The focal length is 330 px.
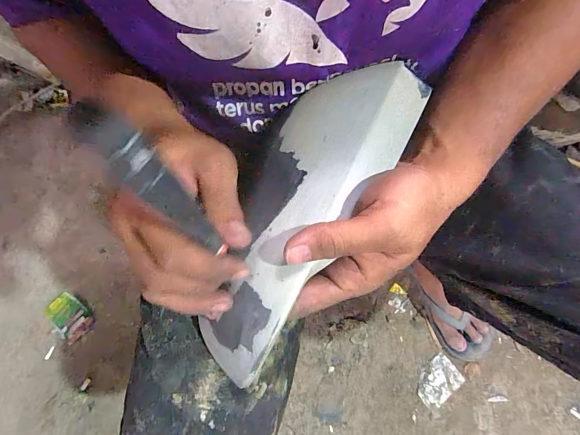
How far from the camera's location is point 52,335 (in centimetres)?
72.1

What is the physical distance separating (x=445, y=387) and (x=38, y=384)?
0.826m

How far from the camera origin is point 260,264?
0.724 feet

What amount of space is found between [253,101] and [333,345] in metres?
0.545

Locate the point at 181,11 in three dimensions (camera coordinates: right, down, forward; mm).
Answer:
(-68, -131, 211)

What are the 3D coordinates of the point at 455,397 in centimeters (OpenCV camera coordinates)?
(33.0, 35.8, 64.8)

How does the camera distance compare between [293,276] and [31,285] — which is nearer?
[293,276]

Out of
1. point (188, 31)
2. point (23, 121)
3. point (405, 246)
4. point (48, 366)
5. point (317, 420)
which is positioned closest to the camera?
point (405, 246)

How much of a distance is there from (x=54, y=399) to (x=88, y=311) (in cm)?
17.8

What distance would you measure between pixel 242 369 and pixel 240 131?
0.209m

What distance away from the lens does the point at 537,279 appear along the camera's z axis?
61.1cm

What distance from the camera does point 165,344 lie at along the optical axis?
26.8 centimetres

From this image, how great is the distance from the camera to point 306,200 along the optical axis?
0.227 meters

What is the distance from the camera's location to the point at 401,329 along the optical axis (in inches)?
27.10

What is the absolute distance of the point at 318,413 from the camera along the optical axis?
2.100ft

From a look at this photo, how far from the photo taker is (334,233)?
0.642 feet

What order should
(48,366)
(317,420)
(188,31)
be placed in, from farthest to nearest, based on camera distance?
(48,366)
(317,420)
(188,31)

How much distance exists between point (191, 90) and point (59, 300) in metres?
0.659

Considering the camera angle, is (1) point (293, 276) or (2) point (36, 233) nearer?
(1) point (293, 276)

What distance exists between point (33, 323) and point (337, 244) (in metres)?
0.810

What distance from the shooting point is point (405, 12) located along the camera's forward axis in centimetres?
21.4

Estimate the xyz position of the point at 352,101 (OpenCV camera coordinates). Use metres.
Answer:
(0.049, -0.091, 0.256)

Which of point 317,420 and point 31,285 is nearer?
point 317,420
